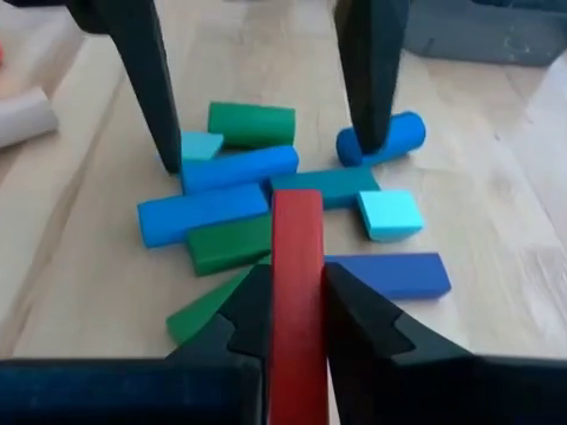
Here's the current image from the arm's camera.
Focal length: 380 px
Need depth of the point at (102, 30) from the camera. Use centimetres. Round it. It's about 14 centimetres away.
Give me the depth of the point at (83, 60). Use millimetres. 315 millimetres, roughly.
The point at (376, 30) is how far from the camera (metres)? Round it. Close to 0.11 metres.
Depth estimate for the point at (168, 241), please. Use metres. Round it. Maybe 0.22 metres.
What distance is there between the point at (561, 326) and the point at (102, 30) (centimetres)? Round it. They're about 28 centimetres apart.
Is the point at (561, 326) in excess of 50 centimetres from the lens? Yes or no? No
